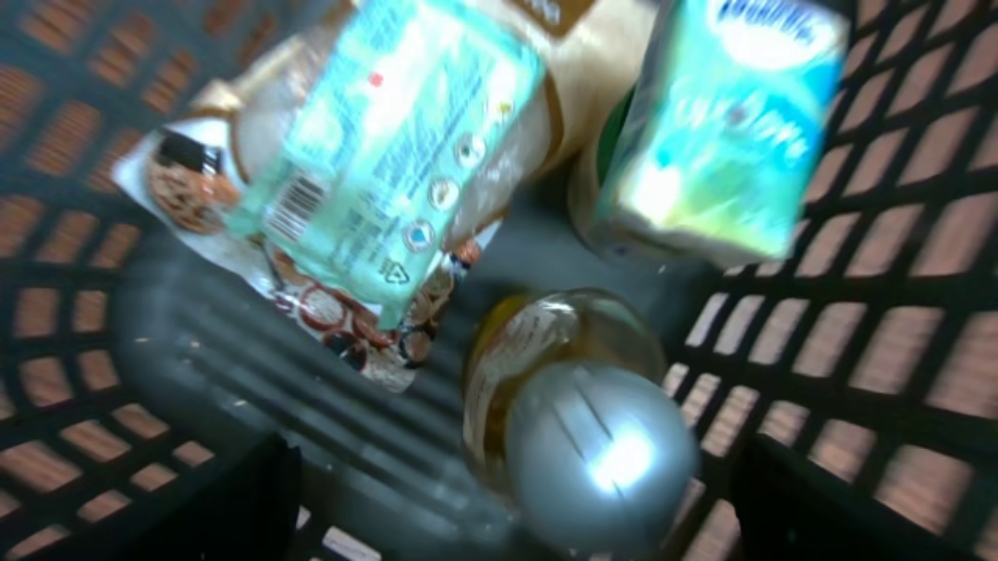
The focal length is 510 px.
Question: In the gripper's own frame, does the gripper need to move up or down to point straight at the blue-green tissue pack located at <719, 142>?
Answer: up

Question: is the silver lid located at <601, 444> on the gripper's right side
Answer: yep

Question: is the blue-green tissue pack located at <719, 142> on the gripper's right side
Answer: yep

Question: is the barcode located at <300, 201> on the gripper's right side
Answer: nope

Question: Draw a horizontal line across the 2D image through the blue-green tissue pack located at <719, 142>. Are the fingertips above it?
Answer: nope

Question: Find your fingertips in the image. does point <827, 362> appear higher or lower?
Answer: higher

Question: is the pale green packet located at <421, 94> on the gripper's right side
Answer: nope

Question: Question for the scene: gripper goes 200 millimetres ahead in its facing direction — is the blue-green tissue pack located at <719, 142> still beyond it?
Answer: nope

